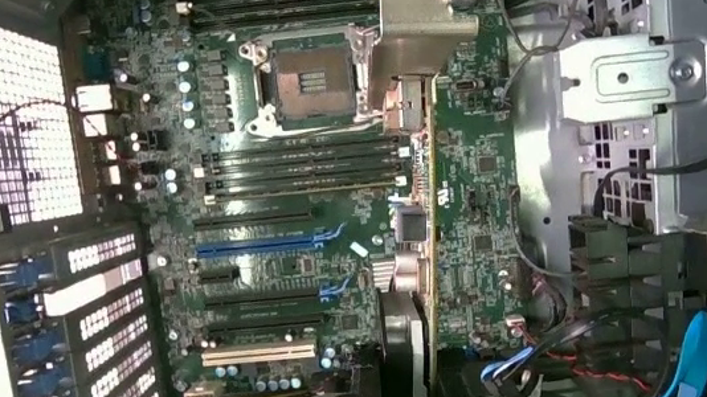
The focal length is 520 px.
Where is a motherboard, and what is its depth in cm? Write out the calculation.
Location: (293, 199)
Edge pixels: (111, 191), (512, 149)
Size in pixels = √((512 − 111)² + (191 − 149)²) = 403 px
Physical size ≈ 29.8 cm
Distance from the camera = focal length × physical size / size in pixels = 520 × 29.8 / 403 = 38.5 cm
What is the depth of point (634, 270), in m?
0.317
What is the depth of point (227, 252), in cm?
39.1
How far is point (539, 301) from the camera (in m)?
0.398
